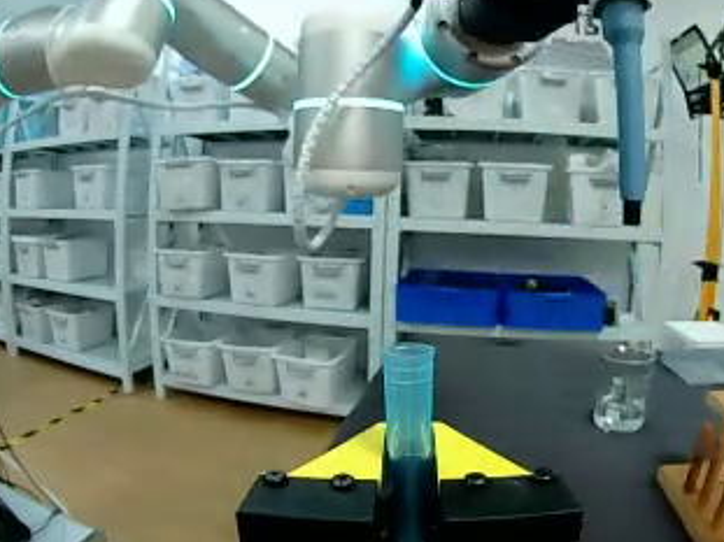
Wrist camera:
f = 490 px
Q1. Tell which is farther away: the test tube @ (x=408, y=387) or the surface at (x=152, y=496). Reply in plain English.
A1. The surface at (x=152, y=496) is further away.

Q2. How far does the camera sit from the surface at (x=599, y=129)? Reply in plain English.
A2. Roughly 1.74 m from the viewpoint.

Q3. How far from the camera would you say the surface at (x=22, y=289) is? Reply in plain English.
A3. 2.84 m.

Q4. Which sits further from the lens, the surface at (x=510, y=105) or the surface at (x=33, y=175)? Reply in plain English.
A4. The farther one is the surface at (x=33, y=175).

